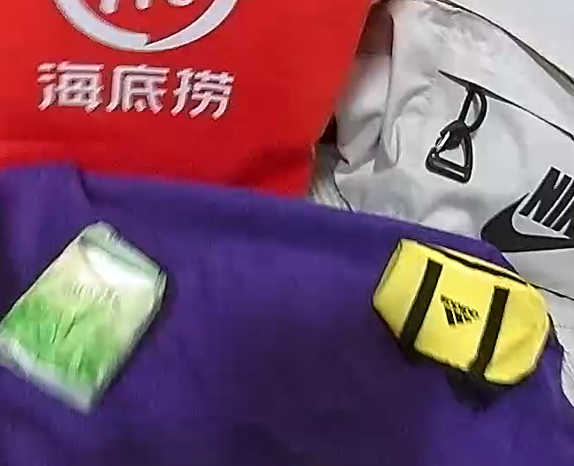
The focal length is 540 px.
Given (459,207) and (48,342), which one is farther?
(459,207)

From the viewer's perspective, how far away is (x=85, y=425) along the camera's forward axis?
21.3 cm

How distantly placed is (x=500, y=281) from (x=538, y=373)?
6.1cm

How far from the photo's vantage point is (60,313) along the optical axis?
0.720 ft

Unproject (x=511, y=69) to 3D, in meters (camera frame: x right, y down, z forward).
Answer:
(0.159, -0.113, 0.337)

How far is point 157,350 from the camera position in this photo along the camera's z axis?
25.4cm

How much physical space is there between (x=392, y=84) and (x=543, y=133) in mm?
114

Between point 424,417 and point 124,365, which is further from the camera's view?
point 424,417

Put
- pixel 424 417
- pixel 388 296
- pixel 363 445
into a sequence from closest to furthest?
pixel 363 445 → pixel 424 417 → pixel 388 296

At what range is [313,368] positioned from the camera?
282 millimetres

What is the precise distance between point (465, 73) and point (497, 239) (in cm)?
11.6

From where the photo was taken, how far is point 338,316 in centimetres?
31.4

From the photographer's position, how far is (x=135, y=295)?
0.242m

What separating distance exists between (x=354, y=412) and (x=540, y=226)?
0.688 ft

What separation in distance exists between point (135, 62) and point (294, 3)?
8.2 centimetres

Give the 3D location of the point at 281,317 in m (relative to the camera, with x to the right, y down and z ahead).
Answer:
(-0.003, 0.046, 0.299)

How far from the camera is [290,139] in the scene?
1.009ft

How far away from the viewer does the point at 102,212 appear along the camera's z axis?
10.96 inches

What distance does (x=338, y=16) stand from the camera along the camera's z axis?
26.0 centimetres

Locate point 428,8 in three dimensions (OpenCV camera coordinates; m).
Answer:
(0.102, -0.147, 0.330)

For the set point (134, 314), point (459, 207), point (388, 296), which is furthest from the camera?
point (459, 207)

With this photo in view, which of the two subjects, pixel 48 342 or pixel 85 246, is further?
pixel 85 246

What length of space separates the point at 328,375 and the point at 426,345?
0.064 metres
